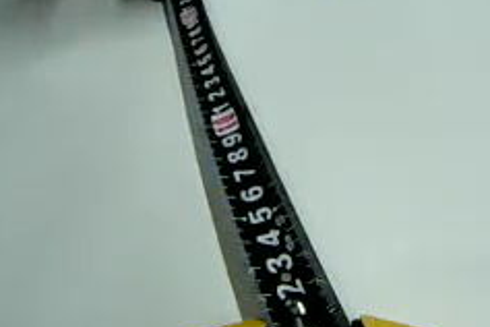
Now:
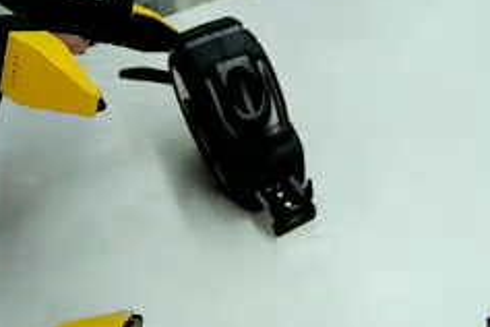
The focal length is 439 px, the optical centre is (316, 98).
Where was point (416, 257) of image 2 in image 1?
[261, 48]
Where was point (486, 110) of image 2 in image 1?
out of view
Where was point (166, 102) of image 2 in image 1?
out of view
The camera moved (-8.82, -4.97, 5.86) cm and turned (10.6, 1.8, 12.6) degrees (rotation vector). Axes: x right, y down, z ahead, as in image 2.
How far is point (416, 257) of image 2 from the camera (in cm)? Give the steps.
In image 1: (261, 48)
Lens distortion: too large to triangulate
Depth by eye ~ 19.5 cm
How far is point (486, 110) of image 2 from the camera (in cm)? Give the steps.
In image 1: out of view, so can't triangulate
Depth by eye ~ 28.8 cm
